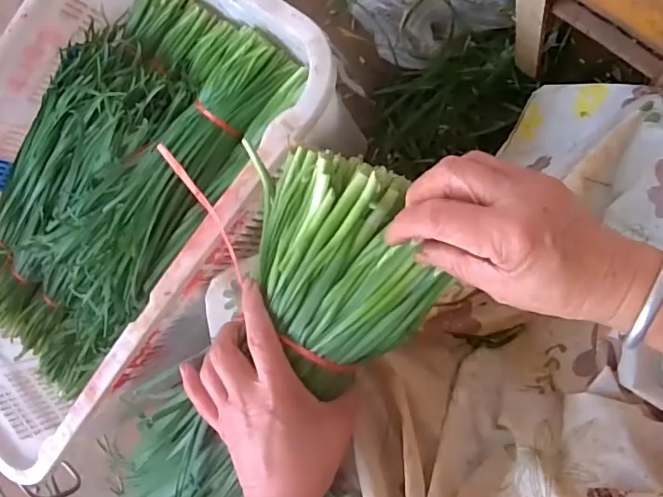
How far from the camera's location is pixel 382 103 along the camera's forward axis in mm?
880

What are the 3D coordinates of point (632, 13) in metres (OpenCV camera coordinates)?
(0.239, -0.197, 0.389)

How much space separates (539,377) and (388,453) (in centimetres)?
14.4

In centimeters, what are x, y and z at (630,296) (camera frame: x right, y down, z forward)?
(14.5, 2.1, 25.0)

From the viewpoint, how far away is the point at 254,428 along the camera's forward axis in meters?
0.325

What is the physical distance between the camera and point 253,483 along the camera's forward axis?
32.1cm

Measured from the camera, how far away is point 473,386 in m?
0.451

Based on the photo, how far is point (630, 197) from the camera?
16.83 inches

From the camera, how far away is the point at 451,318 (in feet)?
1.560

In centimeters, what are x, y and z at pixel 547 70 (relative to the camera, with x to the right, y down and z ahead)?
(31.8, -27.2, 78.4)

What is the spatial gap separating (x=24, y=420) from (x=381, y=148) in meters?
0.686

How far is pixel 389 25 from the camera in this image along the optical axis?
2.744 ft

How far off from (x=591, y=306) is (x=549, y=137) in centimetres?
42.5

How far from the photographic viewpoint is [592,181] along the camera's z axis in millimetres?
447

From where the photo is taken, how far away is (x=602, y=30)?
0.549 metres
